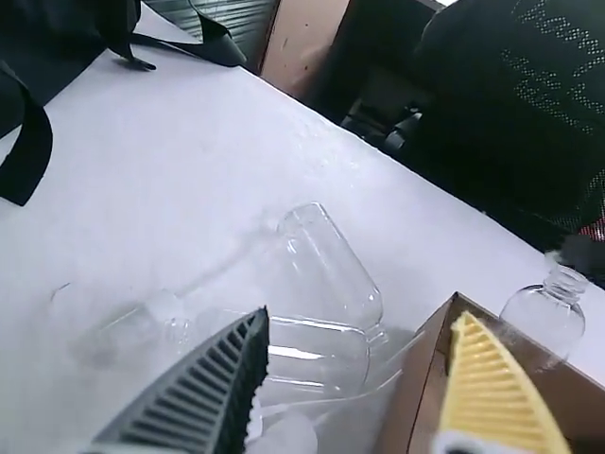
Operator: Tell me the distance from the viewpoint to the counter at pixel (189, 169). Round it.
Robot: 13 inches
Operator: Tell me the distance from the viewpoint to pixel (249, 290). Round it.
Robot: 11 inches
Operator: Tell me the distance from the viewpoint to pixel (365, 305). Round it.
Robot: 12 inches
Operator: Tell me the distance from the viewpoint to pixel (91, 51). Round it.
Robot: 15 inches
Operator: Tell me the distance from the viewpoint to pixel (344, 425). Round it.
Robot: 10 inches
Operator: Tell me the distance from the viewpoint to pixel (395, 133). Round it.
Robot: 27 inches
